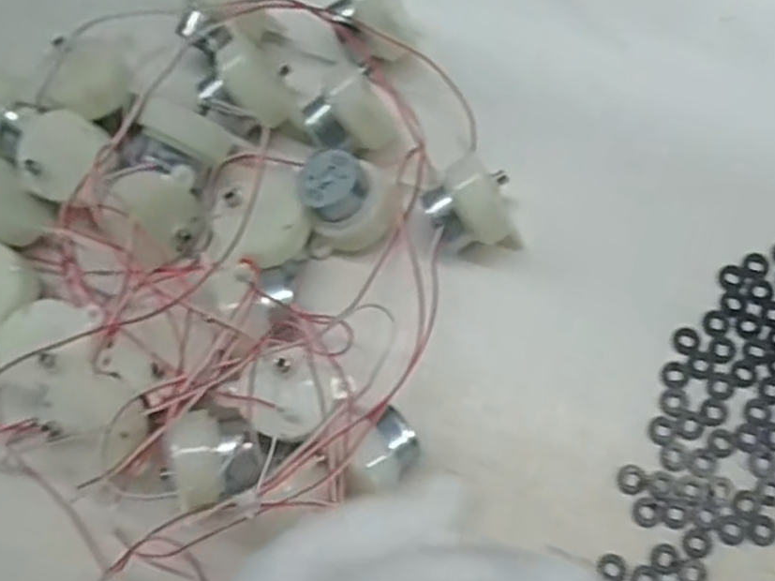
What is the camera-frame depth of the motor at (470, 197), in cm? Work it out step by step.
Opposite edges: (420, 203), (507, 203)
Real size parallel to the image plane ≈ 3.2 cm
Size in pixels = 507 - 420 = 87 px
Focal length ≈ 740 px
Depth = focal length · real size / size in pixels = 740 · 3.2 / 87 = 27.2 cm
